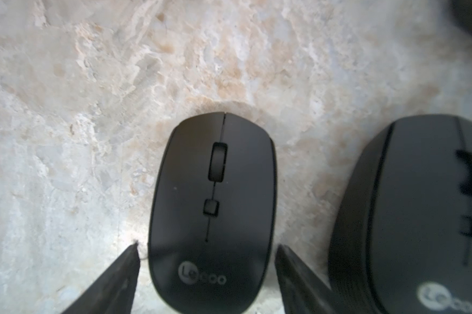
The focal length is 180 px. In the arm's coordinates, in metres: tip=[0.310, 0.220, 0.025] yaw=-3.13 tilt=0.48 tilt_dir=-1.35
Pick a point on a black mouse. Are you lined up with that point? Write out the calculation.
Black mouse: pixel (212, 209)
Going straight down, the gripper lands at: (215, 256)
Error right in the picture ≈ -0.001 m
Error up in the picture ≈ 0.027 m
Picture right, in the arm's axes = (cos(yaw), sin(yaw)) = (cos(-3.13), sin(-3.13)) = (-1.000, -0.012)
Picture up, in the arm's axes = (-sin(yaw), cos(yaw)) = (0.012, -1.000)
Move = error right · picture right + error up · picture up = -0.001 · (-1.000, -0.012) + 0.027 · (0.012, -1.000) = (0.001, -0.027) m
New position = tip + move = (0.310, 0.220) + (0.001, -0.027) = (0.311, 0.193) m
Distance to move = √(0.001² + (-0.027)²) = 0.027 m
Lined up (within 0.02 m)? 0.027 ≥ 0.02, so no
